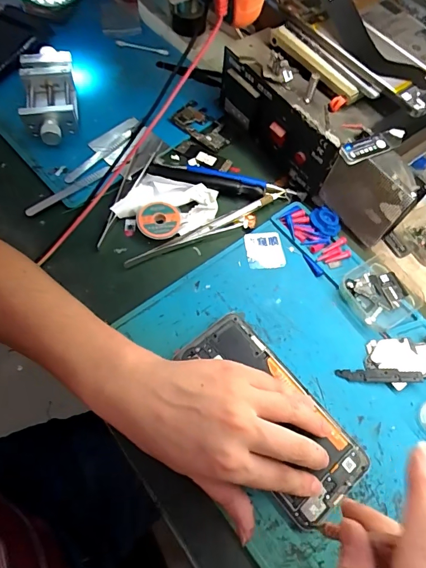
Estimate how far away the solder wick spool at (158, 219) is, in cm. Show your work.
Edge pixels: (135, 221), (181, 221)
Actual span ≈ 4.6 cm
Apparent span = 181 - 135 = 46 px
Focal length ≈ 390 px
Depth = focal length * actual span / apparent span = 390 * 4.6 / 46 = 39.0 cm
